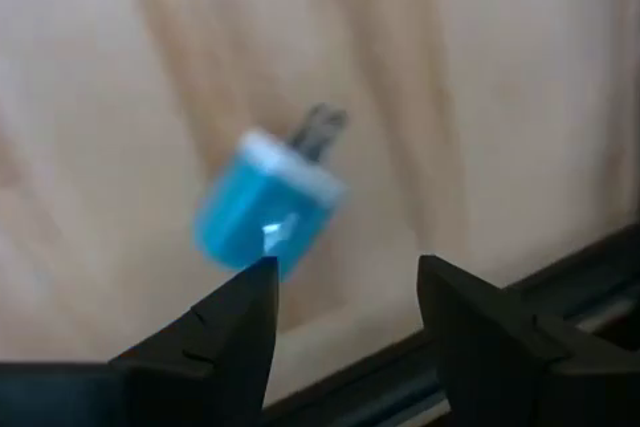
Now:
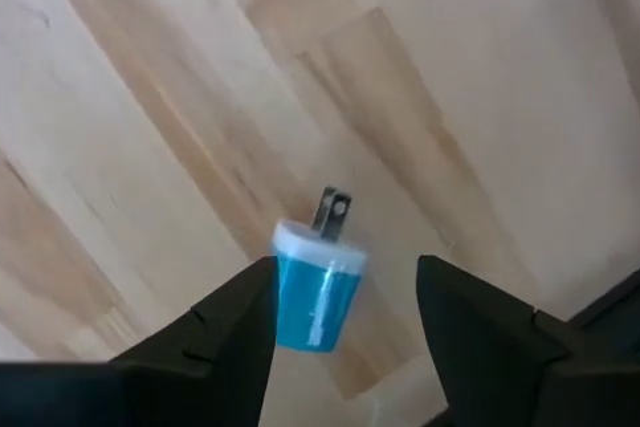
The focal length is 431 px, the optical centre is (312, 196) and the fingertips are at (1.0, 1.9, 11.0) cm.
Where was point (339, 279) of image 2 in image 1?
[311, 206]
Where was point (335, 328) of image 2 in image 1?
[291, 259]
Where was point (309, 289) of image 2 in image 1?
[275, 209]
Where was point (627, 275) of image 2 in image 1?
[541, 266]
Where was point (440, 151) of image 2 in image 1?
[432, 101]
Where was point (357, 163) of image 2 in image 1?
[348, 87]
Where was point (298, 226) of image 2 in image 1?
[275, 140]
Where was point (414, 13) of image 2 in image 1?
out of view
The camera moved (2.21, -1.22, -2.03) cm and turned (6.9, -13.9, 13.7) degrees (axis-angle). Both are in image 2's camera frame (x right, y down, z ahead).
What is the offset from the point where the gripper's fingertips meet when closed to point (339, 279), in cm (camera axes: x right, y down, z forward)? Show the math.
In image 1: (311, 206)
Lens distortion: small
Corrected for the turn = (311, 206) rotated by (-6.9, 13.9, -13.7) degrees = (426, 246)
Disparity in x = 426 − 339 = 87 px
Pixels from centre = 426 − 312 = 114 px
Depth = (focal length × move right − pixels from centre × move ahead) / disparity = (431 × 2.21 − 114 × (-2.03)) / 87 = (952.51 − (-231.42)) / 87 = 1183.93 / 87 = 13.6 cm
Right of the camera = (x − centre x) × depth / focal length = (339 − 312) × 13.6 / 431 = 0.9 cm
Down from the camera = (y − centre y) × depth / focal length = (279 − 196) × 13.6 / 431 = 2.6 cm
Offset = (right, down, depth) − fingertips = (0.9, 2.6, 13.6) − (1.0, 1.9, 11.0) = (-0.1, 0.7, 2.6) cm
Between the fingers? no
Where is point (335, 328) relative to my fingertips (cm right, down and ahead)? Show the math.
In image 1: (291, 259)
Lens distortion: small
Corrected for the turn = (291, 259) rotated by (-6.9, 13.9, -13.7) degrees = (420, 306)
Disparity in x = 420 − 335 = 85 px
Pixels from centre = 420 − 312 = 108 px
Depth = (focal length × move right − pixels from centre × move ahead) / disparity = (431 × 2.21 − 108 × (-2.03)) / 85 = (952.51 − (-219.24)) / 85 = 1171.75 / 85 = 13.8 cm
Right of the camera = (x − centre x) × depth / focal length = (335 − 312) × 13.8 / 431 = 0.7 cm
Down from the camera = (y − centre y) × depth / focal length = (328 − 196) × 13.8 / 431 = 4.2 cm
Offset = (right, down, depth) − fingertips = (0.7, 4.2, 13.8) − (1.0, 1.9, 11.0) = (-0.3, 2.3, 2.8) cm
Between the fingers? no
